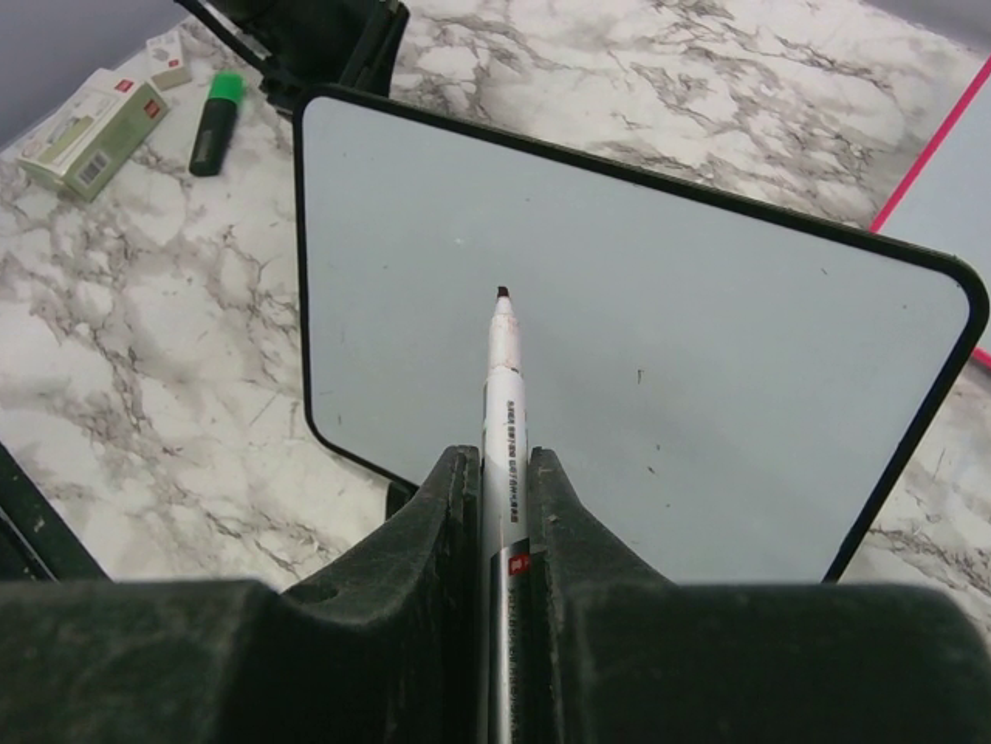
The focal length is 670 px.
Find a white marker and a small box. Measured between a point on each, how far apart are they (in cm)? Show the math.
White marker: pixel (504, 396), depth ≈ 15.2 cm
Small box: pixel (96, 132), depth ≈ 53.9 cm
Offset in the image plane ≈ 40.2 cm
Depth offset = 53.9 − 15.2 = 38.7 cm
Total distance = √(offset in the image plane² + depth offset²) = √(40.2² + 38.7²) = 55.8 cm
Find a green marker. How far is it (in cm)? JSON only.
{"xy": [216, 121], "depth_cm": 55.9}
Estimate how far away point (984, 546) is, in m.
0.367
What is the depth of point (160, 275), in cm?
51.1
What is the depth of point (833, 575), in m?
0.291
